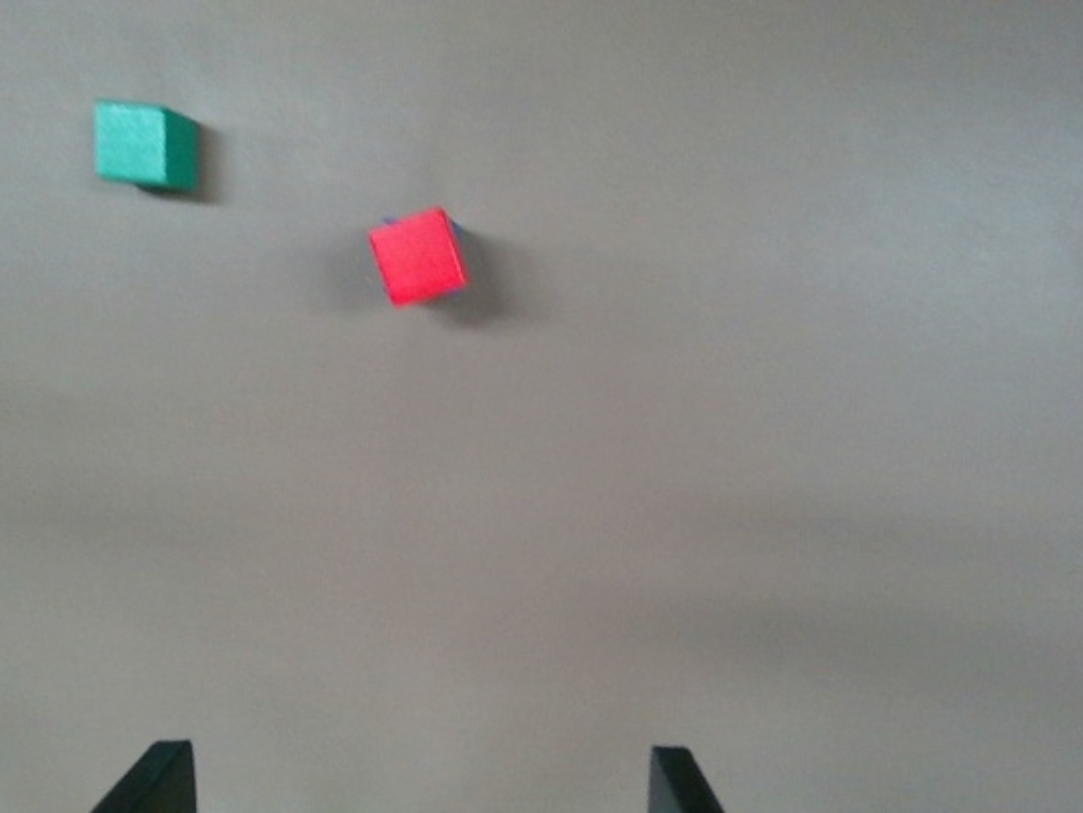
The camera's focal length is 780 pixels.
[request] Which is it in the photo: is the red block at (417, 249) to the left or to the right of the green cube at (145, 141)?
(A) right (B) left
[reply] (A) right
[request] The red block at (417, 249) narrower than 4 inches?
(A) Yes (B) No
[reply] (A) Yes
